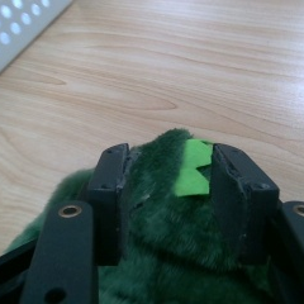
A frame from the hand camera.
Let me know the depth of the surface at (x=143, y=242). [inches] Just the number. 4.2
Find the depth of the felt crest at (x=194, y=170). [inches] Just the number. 5.0
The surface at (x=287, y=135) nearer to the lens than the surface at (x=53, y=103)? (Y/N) Y.
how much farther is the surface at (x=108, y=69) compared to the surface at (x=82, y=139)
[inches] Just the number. 1.5
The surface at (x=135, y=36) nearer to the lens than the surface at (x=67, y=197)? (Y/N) N.
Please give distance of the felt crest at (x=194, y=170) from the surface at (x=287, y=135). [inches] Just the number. 2.9
